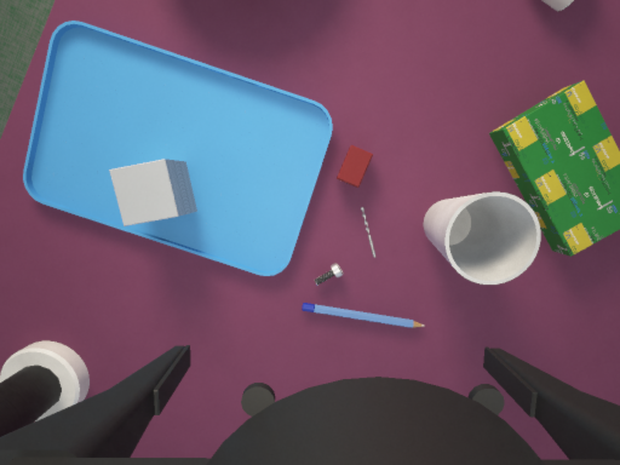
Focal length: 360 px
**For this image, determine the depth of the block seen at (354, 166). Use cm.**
35.0 cm

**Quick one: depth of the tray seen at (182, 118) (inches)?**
14.3 in

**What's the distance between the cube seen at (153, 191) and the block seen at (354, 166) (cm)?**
18.8 cm

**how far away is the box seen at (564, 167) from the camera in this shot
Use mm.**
335 mm

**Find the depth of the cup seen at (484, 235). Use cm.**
34.4 cm

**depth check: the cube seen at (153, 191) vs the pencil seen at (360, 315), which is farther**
The pencil

